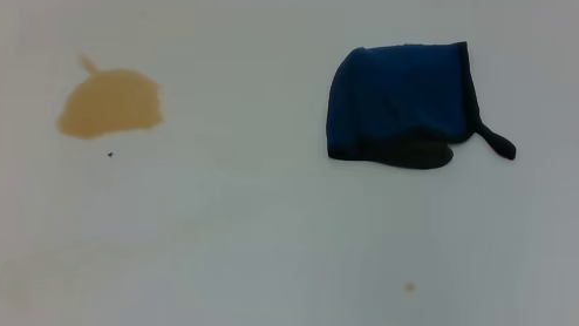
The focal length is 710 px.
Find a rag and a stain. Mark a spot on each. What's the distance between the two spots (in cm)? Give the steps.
Rag: pixel (402, 102), depth ≈ 59.5 cm
Stain: pixel (110, 102), depth ≈ 61.5 cm
Offset in the image plane ≈ 24.8 cm
Depth offset = 61.5 − 59.5 = 2.0 cm
Total distance = √(offset in the image plane² + depth offset²) = √(24.8² + 2.0²) = 24.9 cm
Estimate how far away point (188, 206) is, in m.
0.557
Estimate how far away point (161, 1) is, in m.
0.678
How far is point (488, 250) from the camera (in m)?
0.530
